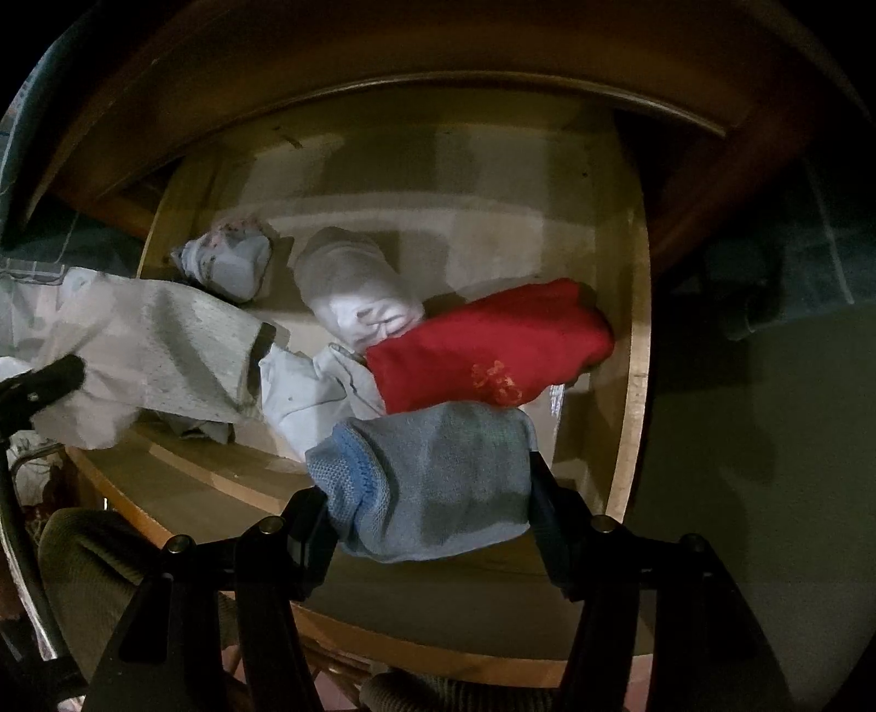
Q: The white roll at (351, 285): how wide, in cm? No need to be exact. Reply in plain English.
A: The width of the white roll at (351, 285) is 5 cm.
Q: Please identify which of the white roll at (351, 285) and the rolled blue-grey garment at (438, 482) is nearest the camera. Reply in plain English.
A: Of the white roll at (351, 285) and the rolled blue-grey garment at (438, 482), the shallower in depth is the rolled blue-grey garment.
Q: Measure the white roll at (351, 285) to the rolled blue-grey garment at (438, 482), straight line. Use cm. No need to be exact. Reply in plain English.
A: Straight-line distance, the white roll at (351, 285) to the rolled blue-grey garment at (438, 482): 12 cm.
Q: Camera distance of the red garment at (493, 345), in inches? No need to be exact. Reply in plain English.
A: The red garment at (493, 345) has a depth from the camera of 6 in.
